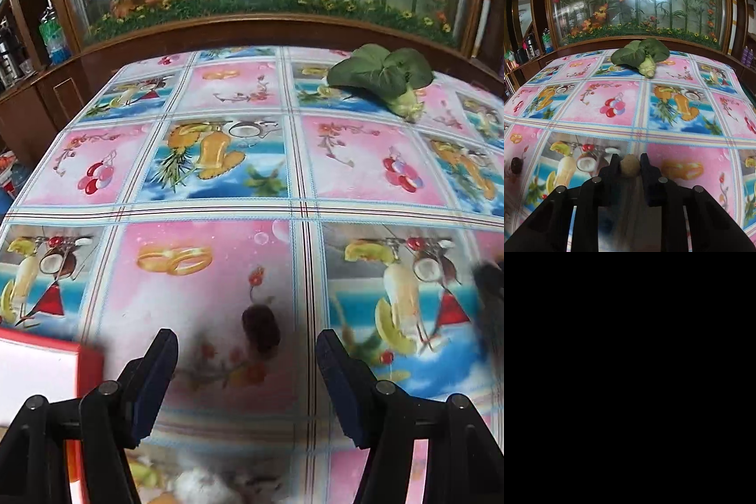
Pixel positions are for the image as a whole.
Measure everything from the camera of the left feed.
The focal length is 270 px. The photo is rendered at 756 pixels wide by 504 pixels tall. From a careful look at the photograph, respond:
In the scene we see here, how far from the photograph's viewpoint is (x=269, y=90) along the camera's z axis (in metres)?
0.296

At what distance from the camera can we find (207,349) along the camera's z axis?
142 millimetres

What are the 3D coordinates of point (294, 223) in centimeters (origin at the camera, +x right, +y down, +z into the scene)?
(2.9, -2.0, 18.4)

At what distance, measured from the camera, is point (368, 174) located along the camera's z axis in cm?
21.0

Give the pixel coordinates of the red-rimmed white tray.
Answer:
(1, 379)

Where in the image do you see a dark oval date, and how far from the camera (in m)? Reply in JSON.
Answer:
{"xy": [260, 326], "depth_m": 0.148}

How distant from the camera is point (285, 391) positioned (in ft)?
0.423

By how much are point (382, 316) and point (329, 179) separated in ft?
0.372

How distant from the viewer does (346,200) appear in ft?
0.635

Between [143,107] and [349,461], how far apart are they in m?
0.391

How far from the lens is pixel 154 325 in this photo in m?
0.150

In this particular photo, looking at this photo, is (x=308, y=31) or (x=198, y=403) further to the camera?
(x=308, y=31)

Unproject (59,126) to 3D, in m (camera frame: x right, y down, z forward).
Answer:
(-0.901, -0.603, 0.952)

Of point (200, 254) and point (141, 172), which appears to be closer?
point (200, 254)

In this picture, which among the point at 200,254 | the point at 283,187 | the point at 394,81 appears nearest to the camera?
the point at 200,254

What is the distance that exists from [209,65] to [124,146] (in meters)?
0.202

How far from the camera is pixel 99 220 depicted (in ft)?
0.640

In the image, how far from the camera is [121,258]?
175 mm

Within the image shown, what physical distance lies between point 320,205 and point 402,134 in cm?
15.8
